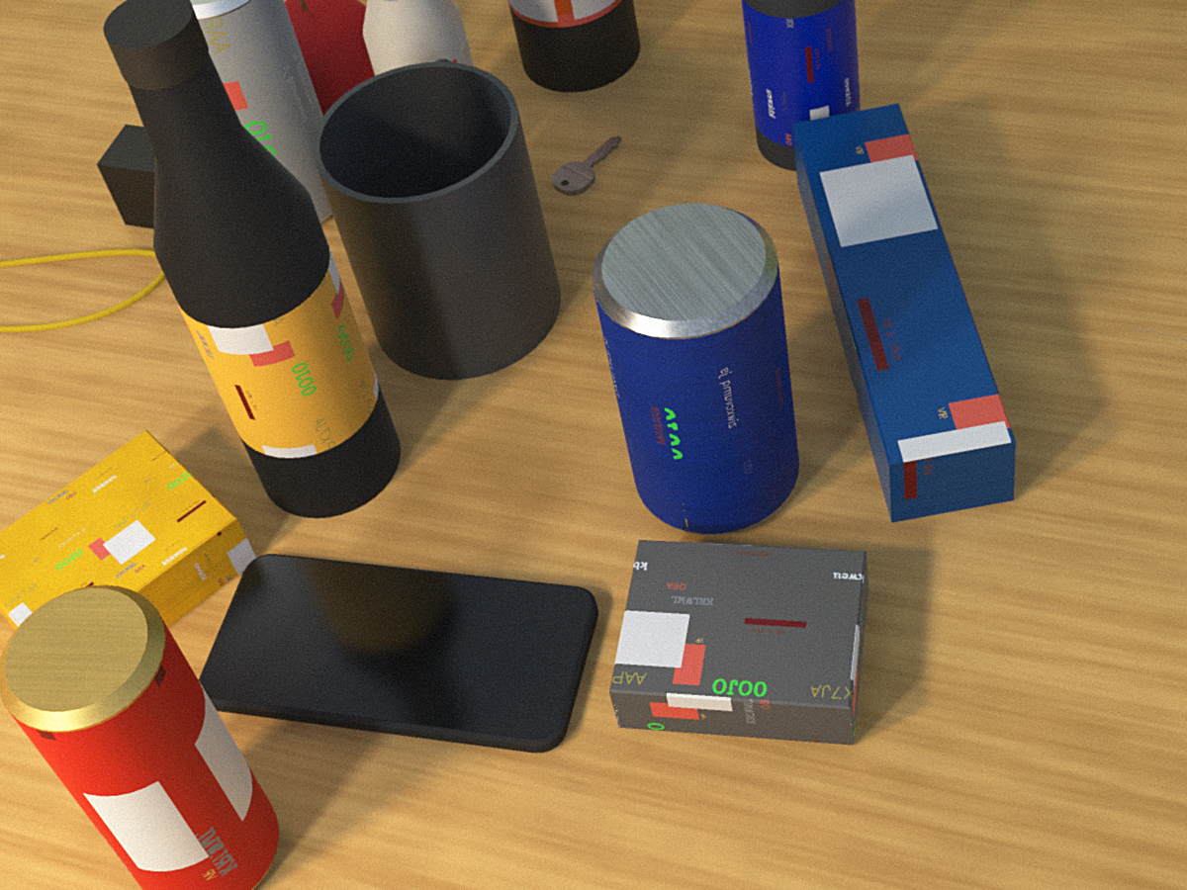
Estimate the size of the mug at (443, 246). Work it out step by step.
Physical size ≈ 13.4 cm
Opposite edges: (399, 67), (476, 377)
Size in the image = √((476 - 399)² + (377 - 67)²) = 319 px
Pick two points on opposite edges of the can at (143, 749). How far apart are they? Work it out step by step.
Physical size ≈ 5.1 cm
Opposite edges: (70, 793), (213, 707)
Size in the image = √((213 - 70)² + (793 - 707)²) = 167 px
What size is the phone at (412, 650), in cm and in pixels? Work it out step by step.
Physical size ≈ 14.6 cm
Opposite edges: (221, 625), (582, 673)
Size in the image = √((582 - 221)² + (673 - 625)²) = 364 px
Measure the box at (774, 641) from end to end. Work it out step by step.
Physical size ≈ 8.7 cm
Opposite edges: (621, 630), (861, 648)
Size in the image = √((861 - 621)² + (648 - 630)²) = 241 px
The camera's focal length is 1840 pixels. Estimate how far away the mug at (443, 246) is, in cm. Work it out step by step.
Depth = focal length × physical size / size in the image = 1840 × 13.4 / 319 = 77.3 cm
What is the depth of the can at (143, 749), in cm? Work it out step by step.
Depth = focal length × physical size / size in the image = 1840 × 5.1 / 167 = 56.2 cm
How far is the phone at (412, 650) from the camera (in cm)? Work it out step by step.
Depth = focal length × physical size / size in the image = 1840 × 14.6 / 364 = 73.8 cm
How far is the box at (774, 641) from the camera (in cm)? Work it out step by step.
Depth = focal length × physical size / size in the image = 1840 × 8.7 / 241 = 66.4 cm
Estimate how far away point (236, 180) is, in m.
0.637
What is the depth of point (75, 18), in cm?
101.0
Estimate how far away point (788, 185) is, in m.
0.841
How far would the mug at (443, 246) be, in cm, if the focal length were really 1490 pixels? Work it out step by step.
Depth = focal length × physical size / size in the image = 1490 × 13.4 / 319 = 62.6 cm
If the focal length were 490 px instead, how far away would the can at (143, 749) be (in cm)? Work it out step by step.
Depth = focal length × physical size / size in the image = 490 × 5.1 / 167 = 15.0 cm
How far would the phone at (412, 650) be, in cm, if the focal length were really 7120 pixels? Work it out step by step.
Depth = focal length × physical size / size in the image = 7120 × 14.6 / 364 = 285.6 cm
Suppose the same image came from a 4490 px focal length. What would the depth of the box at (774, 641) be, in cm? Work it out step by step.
Depth = focal length × physical size / size in the image = 4490 × 8.7 / 241 = 162.1 cm
